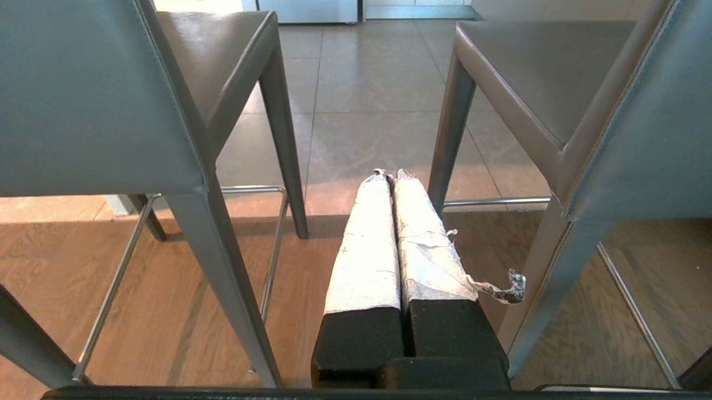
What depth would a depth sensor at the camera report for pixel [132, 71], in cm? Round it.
25
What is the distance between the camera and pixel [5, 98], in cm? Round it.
26
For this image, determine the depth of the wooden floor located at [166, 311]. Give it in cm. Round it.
83
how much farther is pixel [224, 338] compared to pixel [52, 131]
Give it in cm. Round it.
50
